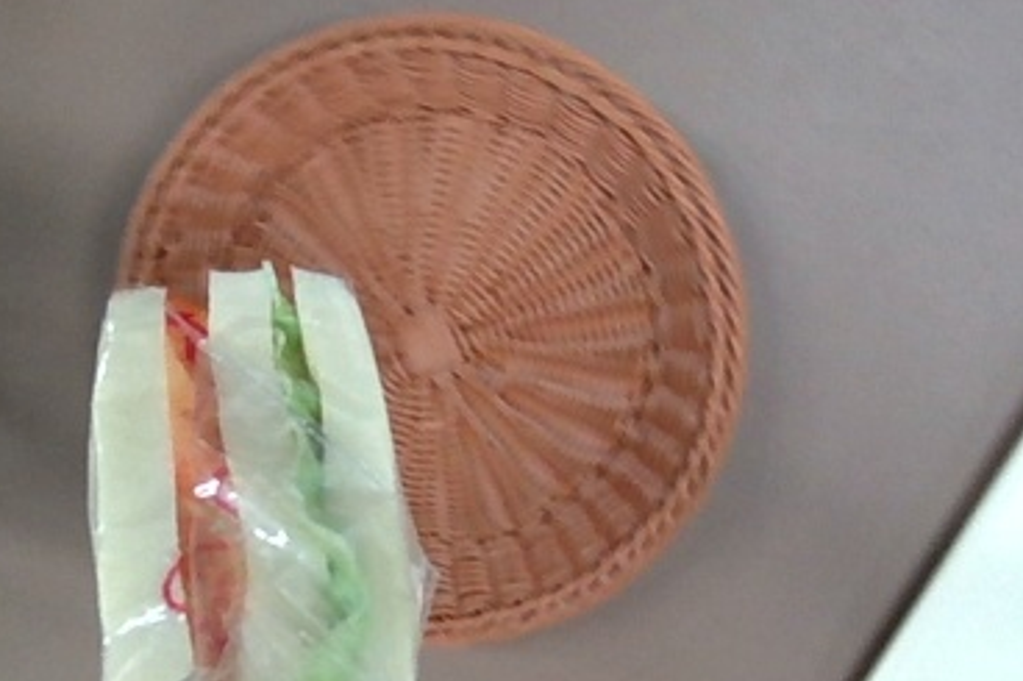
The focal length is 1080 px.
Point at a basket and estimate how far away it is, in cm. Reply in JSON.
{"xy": [526, 232], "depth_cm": 51.5}
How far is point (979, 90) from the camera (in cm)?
47.8
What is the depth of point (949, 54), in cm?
47.5
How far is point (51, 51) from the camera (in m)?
0.533
